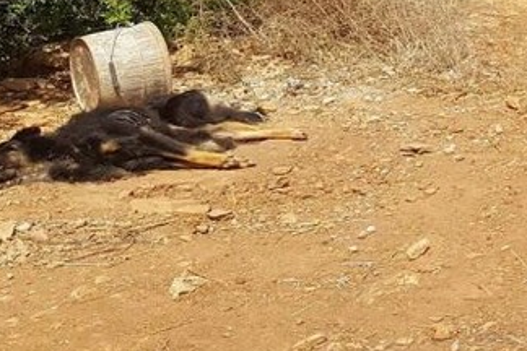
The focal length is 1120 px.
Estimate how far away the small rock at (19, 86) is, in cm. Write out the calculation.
Edges: (0, 85), (39, 85)
Actual span ≈ 22.5 cm
Span in pixels = 39 - 0 = 39 px
Depth = focal length × actual span / span in pixels = 1120 × 22.5 / 39 = 646.2 cm
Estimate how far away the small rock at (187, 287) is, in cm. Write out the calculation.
Edges: (168, 294), (204, 277)
Actual span ≈ 14.9 cm
Span in pixels = √((204 - 168)² + (294 - 277)²) = 40 px
Depth = focal length × actual span / span in pixels = 1120 × 14.9 / 40 = 417.2 cm
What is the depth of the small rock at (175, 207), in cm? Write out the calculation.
Edges: (130, 206), (210, 208)
Actual span ≈ 35.3 cm
Span in pixels = √((210 - 130)² + (208 - 206)²) = 80 px
Depth = focal length × actual span / span in pixels = 1120 × 35.3 / 80 = 494.2 cm
